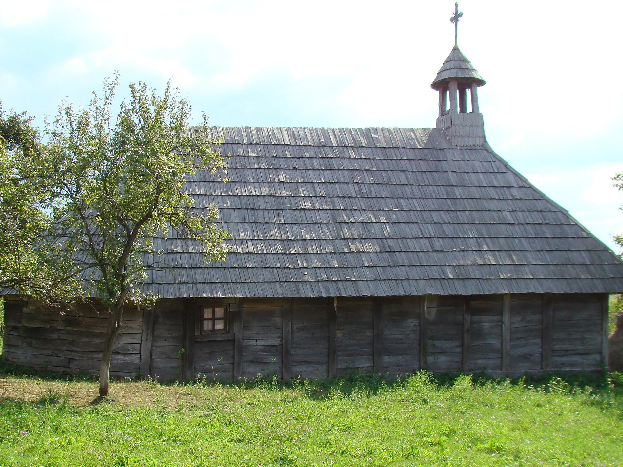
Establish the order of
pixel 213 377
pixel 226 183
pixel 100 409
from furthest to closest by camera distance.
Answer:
pixel 226 183, pixel 213 377, pixel 100 409

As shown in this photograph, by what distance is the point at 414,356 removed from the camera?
36.7 feet

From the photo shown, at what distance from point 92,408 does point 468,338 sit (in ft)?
25.6

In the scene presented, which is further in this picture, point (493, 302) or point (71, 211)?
point (493, 302)

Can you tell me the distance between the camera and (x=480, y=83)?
50.5 feet

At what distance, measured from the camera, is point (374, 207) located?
1229cm

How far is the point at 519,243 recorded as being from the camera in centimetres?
1216

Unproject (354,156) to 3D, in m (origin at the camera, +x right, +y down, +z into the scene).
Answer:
(1.14, -2.04, 13.41)

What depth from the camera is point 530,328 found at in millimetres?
11781

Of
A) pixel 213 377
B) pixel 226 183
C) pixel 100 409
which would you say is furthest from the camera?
pixel 226 183

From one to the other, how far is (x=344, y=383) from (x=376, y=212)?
4.12m

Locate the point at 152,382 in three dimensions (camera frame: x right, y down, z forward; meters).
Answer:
(-3.04, 2.84, 9.66)

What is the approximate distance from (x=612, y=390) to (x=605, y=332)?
1525 millimetres

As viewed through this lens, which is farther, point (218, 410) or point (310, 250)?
point (310, 250)

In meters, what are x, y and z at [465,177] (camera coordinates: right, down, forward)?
(4.10, -1.49, 13.49)

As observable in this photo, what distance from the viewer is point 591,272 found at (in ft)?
38.7

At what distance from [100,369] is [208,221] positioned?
10.0ft

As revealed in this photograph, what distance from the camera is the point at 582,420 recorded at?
798cm

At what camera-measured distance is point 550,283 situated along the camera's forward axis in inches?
450

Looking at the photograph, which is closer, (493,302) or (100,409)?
(100,409)

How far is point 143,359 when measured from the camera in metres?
10.0

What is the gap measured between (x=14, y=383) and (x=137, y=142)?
5.00 metres

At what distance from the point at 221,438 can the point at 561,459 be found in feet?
14.3
